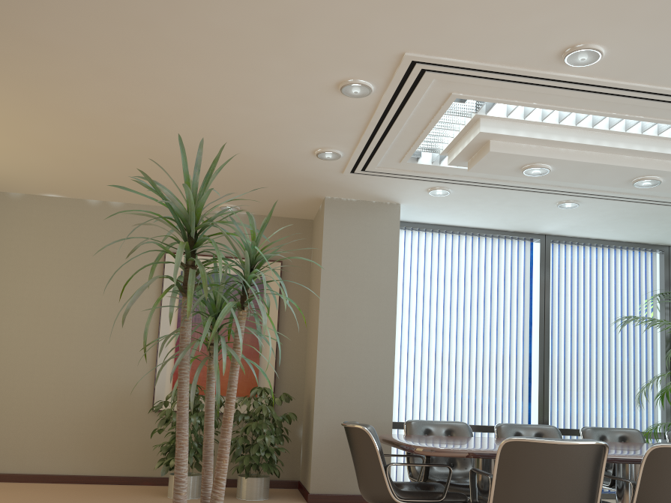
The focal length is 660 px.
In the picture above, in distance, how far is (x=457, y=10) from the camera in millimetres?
3549

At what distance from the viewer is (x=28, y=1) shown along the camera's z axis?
12.1ft

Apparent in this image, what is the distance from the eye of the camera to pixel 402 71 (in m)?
4.17

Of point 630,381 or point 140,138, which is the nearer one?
point 140,138

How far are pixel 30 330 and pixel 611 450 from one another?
5755mm

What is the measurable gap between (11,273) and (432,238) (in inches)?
182

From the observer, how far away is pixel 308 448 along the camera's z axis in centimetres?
655

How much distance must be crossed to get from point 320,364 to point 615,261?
406cm

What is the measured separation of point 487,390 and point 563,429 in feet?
3.23

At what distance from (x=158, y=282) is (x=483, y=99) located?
14.0 ft

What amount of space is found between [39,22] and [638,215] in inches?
227

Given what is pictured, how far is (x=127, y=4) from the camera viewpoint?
12.0 ft

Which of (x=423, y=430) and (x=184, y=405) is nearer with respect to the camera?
(x=184, y=405)

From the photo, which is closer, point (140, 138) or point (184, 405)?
point (184, 405)

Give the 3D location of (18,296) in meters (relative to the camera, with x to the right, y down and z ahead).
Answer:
(-3.36, 0.48, 7.03)

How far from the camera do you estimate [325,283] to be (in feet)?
21.8

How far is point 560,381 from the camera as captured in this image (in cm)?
760

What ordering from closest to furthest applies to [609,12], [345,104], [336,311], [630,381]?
[609,12] → [345,104] → [336,311] → [630,381]

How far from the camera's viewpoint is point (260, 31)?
385 cm

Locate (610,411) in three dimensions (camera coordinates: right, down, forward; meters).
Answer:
(3.25, 1.89, 7.62)

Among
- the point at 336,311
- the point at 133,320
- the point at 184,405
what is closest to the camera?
the point at 184,405

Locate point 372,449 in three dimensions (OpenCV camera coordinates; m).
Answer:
(0.25, 1.31, 4.27)

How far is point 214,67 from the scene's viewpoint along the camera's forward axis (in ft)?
14.1
